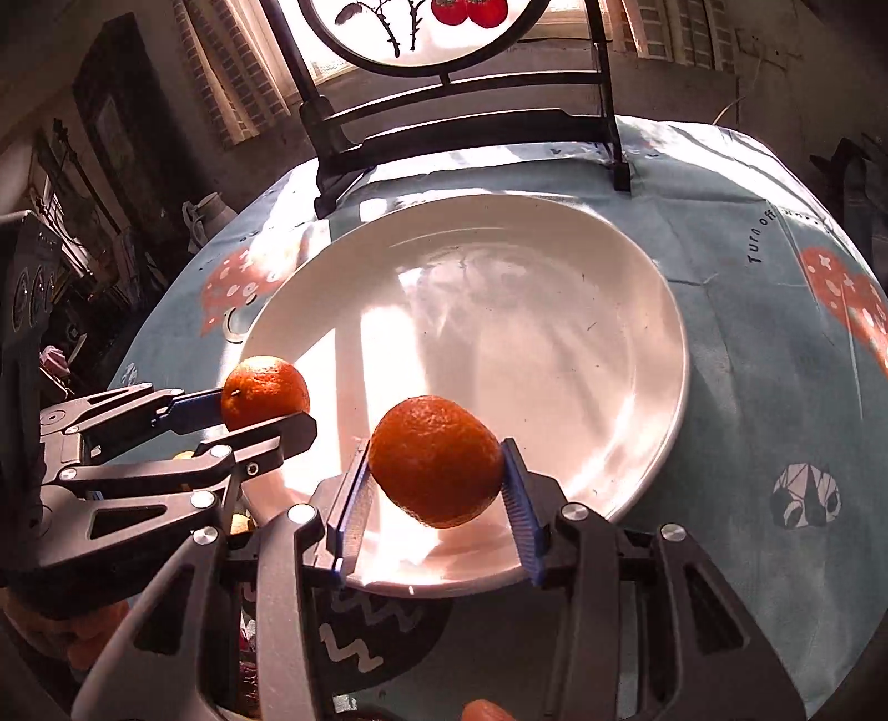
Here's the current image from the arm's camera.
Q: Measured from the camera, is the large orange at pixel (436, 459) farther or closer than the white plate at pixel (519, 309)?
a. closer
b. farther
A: a.
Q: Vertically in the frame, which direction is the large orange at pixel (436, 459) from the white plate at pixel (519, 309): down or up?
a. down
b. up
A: a.
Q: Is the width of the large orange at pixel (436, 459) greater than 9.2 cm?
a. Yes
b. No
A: b.
